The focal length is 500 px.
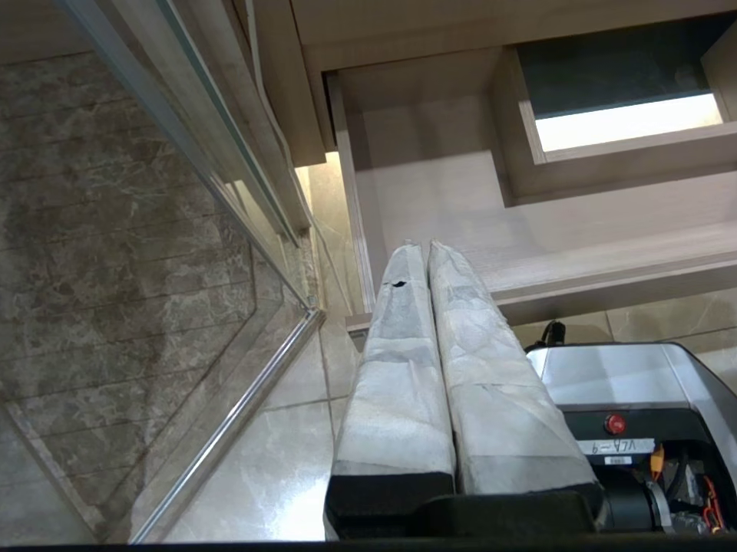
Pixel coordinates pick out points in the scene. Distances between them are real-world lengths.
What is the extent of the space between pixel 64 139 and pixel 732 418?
1.30m

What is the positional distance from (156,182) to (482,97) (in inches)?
25.68

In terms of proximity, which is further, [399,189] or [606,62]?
[606,62]

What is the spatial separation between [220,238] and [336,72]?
16.70 inches

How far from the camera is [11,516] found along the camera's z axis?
82.5cm

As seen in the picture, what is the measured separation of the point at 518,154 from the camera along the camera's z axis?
73.0 centimetres

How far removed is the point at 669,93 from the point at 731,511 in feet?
2.29

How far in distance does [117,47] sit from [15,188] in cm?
91.1

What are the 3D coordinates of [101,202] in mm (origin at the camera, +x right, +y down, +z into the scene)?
(-534, -147, 988)

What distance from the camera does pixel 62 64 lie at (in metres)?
1.07

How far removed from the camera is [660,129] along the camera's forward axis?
85.6cm

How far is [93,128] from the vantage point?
3.388 feet

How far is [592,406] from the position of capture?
2.344 feet

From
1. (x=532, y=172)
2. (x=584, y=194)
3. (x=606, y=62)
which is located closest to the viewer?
(x=532, y=172)

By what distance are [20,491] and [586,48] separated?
49.96 inches

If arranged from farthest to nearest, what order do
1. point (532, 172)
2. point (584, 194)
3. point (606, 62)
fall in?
point (606, 62)
point (584, 194)
point (532, 172)

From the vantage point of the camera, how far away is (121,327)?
917mm

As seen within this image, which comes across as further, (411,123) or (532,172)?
(411,123)

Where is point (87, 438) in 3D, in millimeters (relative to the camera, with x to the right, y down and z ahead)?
(-495, 286, 864)

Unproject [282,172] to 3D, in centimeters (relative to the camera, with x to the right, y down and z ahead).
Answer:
(-13.2, -15.4, 73.5)

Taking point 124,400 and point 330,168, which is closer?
point 124,400

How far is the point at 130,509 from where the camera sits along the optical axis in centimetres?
83.5

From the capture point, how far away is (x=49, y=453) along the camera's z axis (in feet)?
2.81
